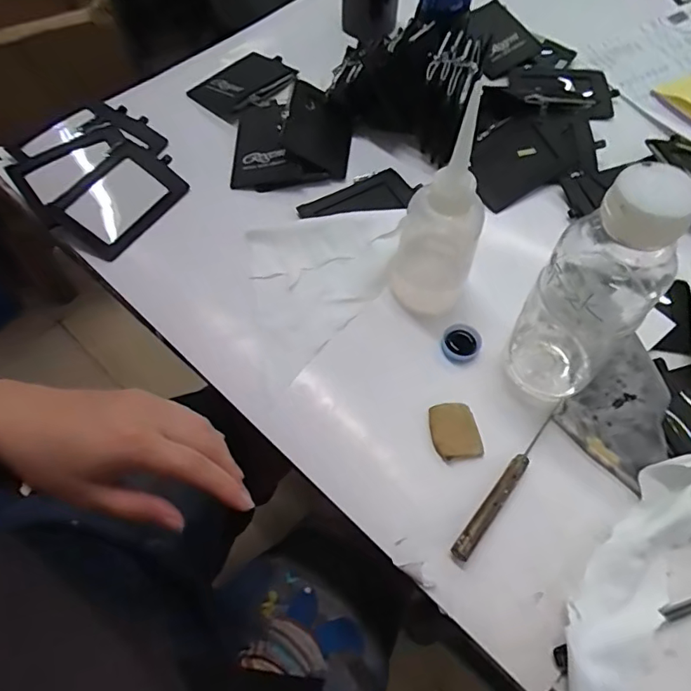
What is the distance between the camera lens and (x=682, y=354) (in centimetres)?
40.4

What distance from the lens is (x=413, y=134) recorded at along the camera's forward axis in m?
0.532

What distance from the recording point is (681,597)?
322 mm

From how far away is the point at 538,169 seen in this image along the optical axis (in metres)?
0.509

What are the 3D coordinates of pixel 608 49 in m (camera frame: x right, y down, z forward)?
(0.331, -0.372, 0.634)

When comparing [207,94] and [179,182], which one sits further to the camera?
[207,94]

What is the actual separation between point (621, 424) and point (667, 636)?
133 millimetres

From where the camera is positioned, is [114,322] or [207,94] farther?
[114,322]

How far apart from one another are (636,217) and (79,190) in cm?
44.8

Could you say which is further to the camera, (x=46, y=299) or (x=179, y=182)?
(x=46, y=299)

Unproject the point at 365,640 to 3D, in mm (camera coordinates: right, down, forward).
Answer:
(16, 242, 414)

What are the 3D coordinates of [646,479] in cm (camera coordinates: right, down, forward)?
(21.0, 9.3, 35.2)

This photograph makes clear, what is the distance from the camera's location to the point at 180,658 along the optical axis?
0.354m

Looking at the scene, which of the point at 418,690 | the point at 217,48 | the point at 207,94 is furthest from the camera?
the point at 418,690

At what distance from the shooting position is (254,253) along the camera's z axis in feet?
1.467

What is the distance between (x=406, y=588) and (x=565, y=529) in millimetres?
179

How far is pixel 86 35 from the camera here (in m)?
0.837

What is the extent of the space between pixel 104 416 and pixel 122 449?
0.070ft

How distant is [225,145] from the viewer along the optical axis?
0.524m

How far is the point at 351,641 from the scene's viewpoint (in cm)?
41.3

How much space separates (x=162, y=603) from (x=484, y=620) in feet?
0.806

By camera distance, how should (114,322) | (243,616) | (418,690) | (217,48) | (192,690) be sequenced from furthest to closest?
(114,322) > (418,690) > (217,48) > (243,616) > (192,690)

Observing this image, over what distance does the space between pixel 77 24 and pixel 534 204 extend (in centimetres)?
79.6
